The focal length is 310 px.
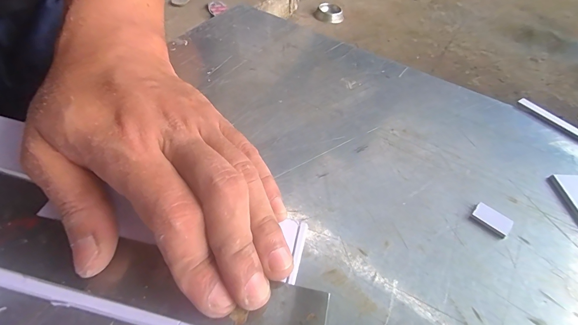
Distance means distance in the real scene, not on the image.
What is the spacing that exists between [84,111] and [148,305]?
0.088 m

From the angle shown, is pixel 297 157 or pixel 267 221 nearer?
pixel 267 221

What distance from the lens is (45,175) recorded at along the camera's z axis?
0.135 meters

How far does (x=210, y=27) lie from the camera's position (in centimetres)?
28.1

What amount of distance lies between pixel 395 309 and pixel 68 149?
0.519 feet

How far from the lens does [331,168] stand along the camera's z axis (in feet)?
0.616

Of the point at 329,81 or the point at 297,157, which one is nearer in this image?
the point at 297,157

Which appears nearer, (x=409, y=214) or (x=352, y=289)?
(x=352, y=289)

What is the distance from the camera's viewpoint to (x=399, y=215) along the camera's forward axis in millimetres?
171

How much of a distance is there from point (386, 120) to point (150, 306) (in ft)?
0.595

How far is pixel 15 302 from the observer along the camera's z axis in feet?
0.419

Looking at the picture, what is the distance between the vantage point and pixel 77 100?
0.456 ft

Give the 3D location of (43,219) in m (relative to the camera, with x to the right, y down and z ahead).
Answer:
(-0.118, 0.027, 0.149)

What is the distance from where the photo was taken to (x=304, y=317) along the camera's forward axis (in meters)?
0.130

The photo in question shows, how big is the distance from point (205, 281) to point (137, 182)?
4.7 centimetres

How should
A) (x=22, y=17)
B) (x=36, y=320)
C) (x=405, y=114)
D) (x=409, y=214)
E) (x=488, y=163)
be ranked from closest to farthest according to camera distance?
1. (x=36, y=320)
2. (x=409, y=214)
3. (x=488, y=163)
4. (x=405, y=114)
5. (x=22, y=17)

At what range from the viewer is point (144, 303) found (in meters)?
0.129

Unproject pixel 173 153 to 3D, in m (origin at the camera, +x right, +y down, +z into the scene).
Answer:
(-0.050, -0.004, 0.134)

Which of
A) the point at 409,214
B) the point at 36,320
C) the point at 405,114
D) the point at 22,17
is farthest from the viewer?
the point at 22,17

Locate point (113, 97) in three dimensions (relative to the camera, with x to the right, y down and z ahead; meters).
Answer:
(-0.081, -0.030, 0.143)

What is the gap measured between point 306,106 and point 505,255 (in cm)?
14.6

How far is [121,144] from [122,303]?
6.5 cm

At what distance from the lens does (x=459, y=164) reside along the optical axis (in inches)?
7.94
